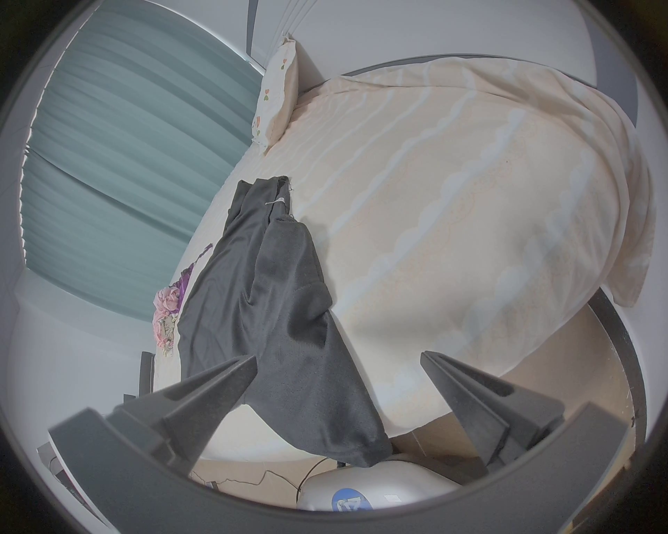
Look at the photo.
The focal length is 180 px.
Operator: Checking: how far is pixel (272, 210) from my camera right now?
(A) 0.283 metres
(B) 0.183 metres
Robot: A
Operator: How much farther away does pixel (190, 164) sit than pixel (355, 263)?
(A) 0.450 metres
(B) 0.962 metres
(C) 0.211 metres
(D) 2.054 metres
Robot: B
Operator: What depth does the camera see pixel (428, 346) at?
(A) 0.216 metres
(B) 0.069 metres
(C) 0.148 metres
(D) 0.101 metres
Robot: D
